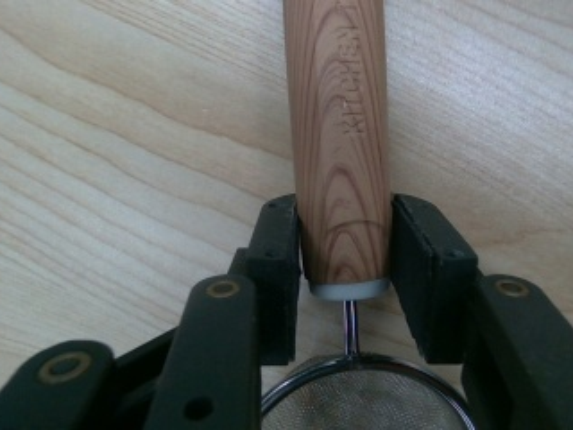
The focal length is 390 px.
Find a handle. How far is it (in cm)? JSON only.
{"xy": [333, 27], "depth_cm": 7.6}
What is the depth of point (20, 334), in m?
0.135
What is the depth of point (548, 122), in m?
0.101
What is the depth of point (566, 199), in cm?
10.5
